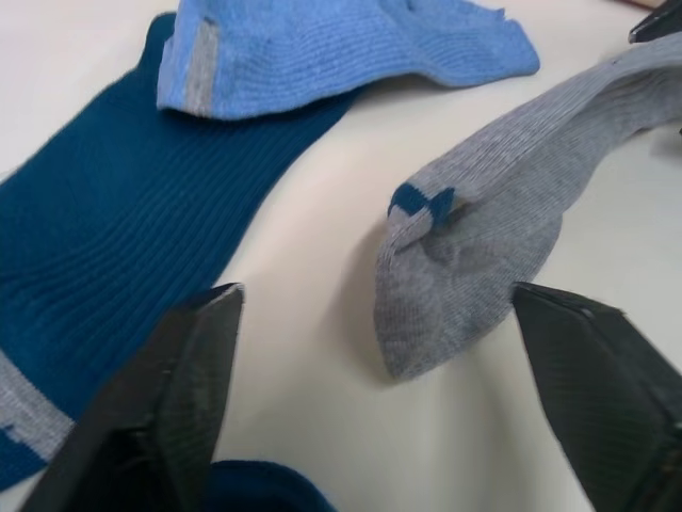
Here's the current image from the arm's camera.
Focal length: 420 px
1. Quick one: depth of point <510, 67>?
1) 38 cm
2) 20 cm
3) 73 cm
2)
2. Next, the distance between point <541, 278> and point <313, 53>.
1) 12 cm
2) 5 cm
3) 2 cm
1)
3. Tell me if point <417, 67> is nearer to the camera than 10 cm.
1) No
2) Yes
1)
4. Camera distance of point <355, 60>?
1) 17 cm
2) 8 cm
1)
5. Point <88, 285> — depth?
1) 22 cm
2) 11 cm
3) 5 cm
2)
